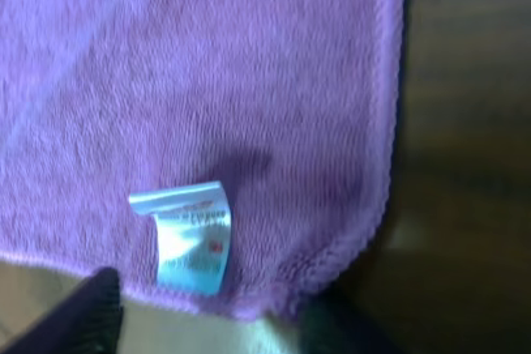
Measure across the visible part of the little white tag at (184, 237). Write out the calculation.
Physical size: about 2.7 cm
Edge pixels: (177, 188), (192, 290)
Size in pixels = sqrt((192 - 177)^2 + (290 - 188)^2) = 103 px
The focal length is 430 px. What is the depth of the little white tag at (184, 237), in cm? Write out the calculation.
Depth = focal length * physical size / size in pixels = 430 * 2.7 / 103 = 11.3 cm
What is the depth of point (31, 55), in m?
0.150
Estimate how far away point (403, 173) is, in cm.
8.6
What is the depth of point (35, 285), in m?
0.158
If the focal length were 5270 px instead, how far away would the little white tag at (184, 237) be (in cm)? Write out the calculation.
Depth = focal length * physical size / size in pixels = 5270 * 2.7 / 103 = 138.1 cm
